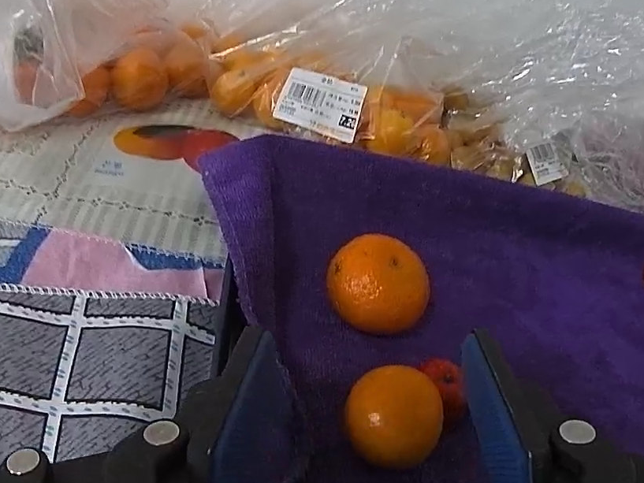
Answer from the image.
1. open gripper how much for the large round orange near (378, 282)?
approximately 41 millimeters
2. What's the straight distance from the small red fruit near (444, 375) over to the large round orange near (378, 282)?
approximately 43 millimeters
